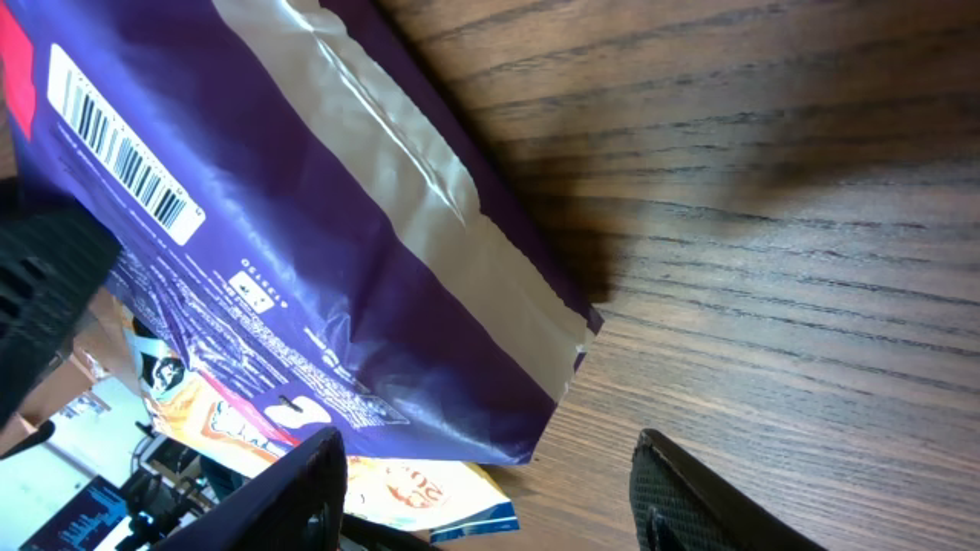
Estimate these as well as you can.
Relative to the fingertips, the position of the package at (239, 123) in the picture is higher.
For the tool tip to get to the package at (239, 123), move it 43 mm to the left, 59 mm up and 17 mm forward.
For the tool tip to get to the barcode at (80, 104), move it 75 mm to the left, 62 mm up and 23 mm forward.
